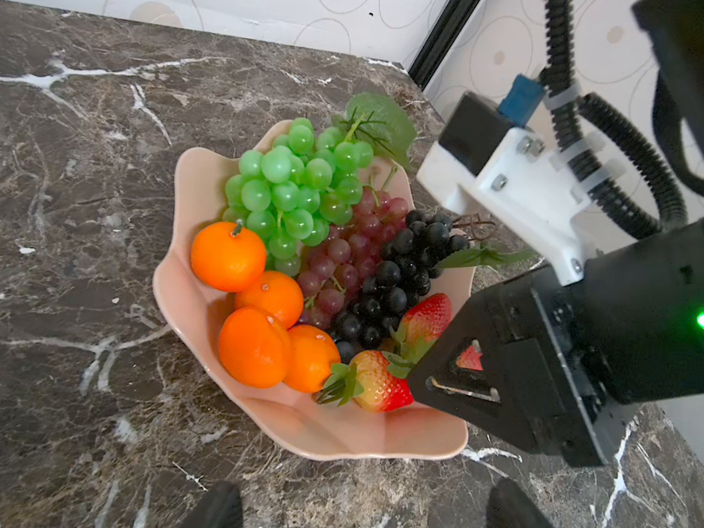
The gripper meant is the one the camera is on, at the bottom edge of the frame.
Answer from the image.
forward distance from the jaw tips along the gripper's axis to the strawberry at pixel (362, 379) - 13.2 cm
forward distance from the jaw tips along the gripper's axis to the fruit bowl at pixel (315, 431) - 9.5 cm
the fruit bowl sideways distance from gripper - 2.4 cm to the left
